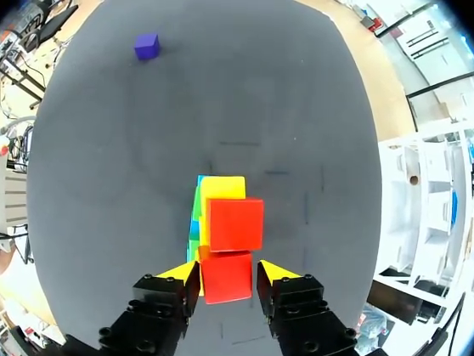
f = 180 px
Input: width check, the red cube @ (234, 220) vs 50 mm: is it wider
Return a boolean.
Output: false
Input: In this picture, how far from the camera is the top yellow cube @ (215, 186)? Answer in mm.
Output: ~123 mm
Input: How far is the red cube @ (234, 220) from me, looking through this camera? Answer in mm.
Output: ~96 mm
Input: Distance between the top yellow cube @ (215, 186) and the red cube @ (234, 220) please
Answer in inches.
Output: ~1.4 in
